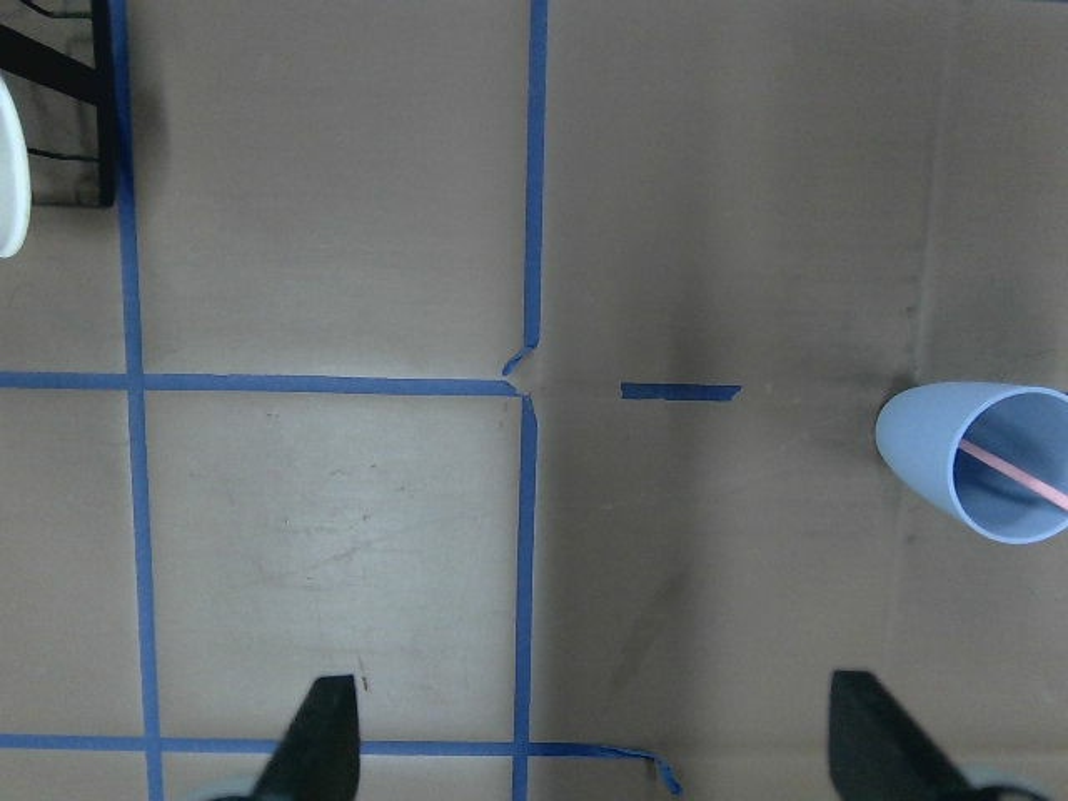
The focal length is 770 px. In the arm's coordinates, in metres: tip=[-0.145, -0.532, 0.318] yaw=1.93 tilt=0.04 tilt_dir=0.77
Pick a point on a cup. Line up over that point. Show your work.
Cup: at (1018, 424)
Spot straight below the gripper: (550, 424)
Gap right in the image ≈ 0.257 m
Gap up in the image ≈ 0.005 m
Image right, in the arm's axes = (cos(yaw), sin(yaw)) = (cos(1.93), sin(1.93)) = (-0.352, 0.936)
Image up, in the arm's axes = (-sin(yaw), cos(yaw)) = (-0.936, -0.352)
Move = gap right × image right + gap up × image up = 0.257 × (-0.352, 0.936) + 0.005 × (-0.936, -0.352) = (-0.095, 0.239) m
Goal = tip + move = (-0.145, -0.532) + (-0.095, 0.239) = (-0.240, -0.293) m
Distance to move = √((-0.095)² + 0.239²) = 0.257 m
Lined up already (within 0.02 m)? 0.257 ≥ 0.02, so no
